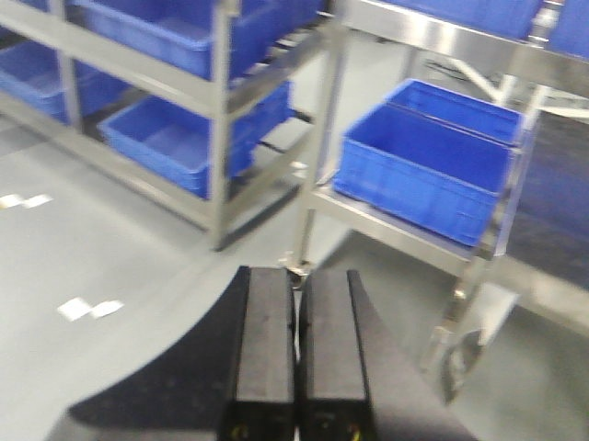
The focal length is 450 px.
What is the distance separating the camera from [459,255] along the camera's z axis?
104.8 cm

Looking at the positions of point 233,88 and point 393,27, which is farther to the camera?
point 233,88

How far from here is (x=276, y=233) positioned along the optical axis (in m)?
1.608

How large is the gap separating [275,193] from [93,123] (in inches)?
30.16

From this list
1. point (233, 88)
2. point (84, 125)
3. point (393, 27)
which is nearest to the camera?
point (393, 27)

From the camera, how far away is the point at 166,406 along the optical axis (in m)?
0.064

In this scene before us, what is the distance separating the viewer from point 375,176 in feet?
3.654

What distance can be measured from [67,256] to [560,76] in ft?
4.414

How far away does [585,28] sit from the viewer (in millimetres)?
740

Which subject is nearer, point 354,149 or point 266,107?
point 354,149

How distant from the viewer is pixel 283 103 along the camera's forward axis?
1.606 meters

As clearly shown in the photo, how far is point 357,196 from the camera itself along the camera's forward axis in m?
1.178

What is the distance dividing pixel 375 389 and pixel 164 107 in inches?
70.23

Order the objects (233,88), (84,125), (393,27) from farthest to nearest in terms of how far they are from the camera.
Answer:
(84,125) → (233,88) → (393,27)

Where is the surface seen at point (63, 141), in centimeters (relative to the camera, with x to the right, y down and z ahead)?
(-85.8, -23.1, 177.7)

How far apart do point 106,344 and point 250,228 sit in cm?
61.7

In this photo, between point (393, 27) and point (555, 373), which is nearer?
point (393, 27)

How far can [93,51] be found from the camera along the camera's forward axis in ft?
4.624

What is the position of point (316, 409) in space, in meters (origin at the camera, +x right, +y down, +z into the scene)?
(0.005, 0.034, 0.074)

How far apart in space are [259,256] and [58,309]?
60.3cm

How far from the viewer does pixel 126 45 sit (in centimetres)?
135.0

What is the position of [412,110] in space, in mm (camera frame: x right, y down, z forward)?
(372, -259, 1316)

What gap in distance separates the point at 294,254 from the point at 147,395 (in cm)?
132.0
